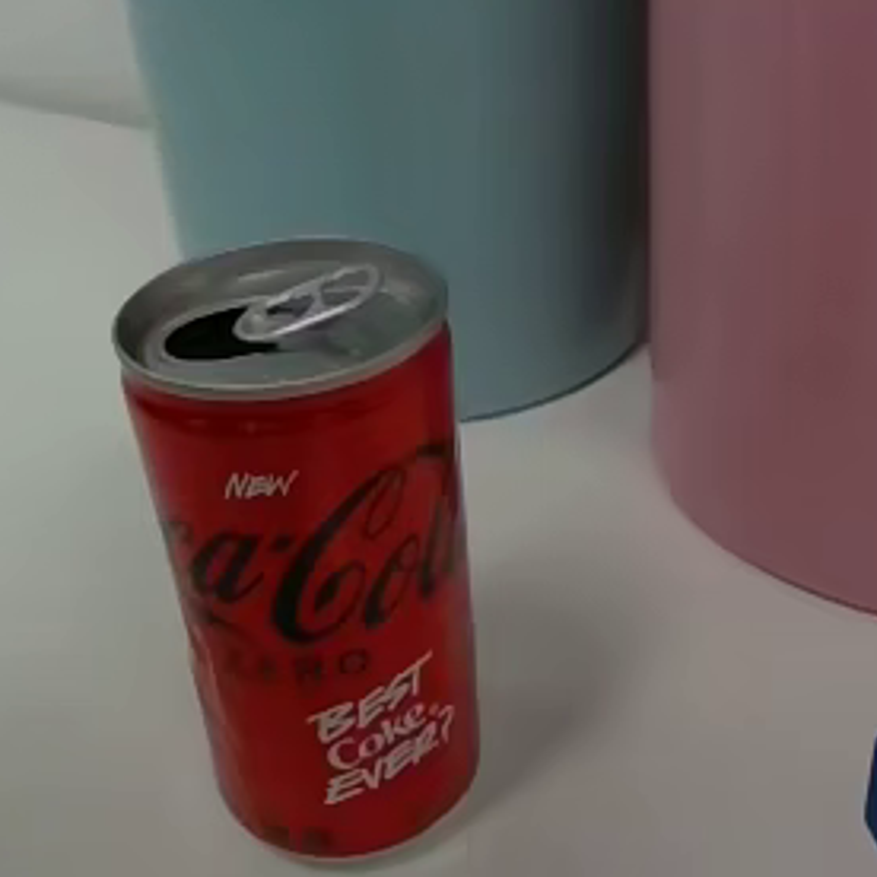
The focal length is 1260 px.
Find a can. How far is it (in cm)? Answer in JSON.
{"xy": [303, 452], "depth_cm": 17.8}
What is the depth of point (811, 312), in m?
0.252
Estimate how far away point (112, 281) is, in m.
0.458
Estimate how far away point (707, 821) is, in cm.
23.1
